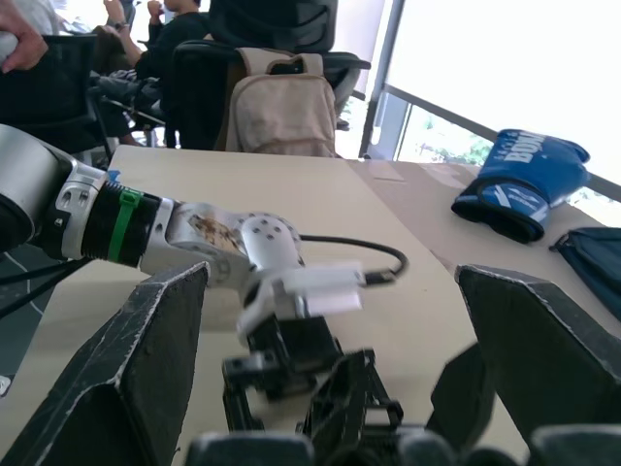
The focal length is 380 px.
Q: Depth to point (x=336, y=397), please. (in m) No need to be exact. Just the number.
A: 0.17
Q: Depth to point (x=525, y=207), please. (in m) No need to be exact. Just the number.
A: 0.53
Q: Depth to point (x=472, y=183), please. (in m) No need to be exact. Just the number.
A: 0.61
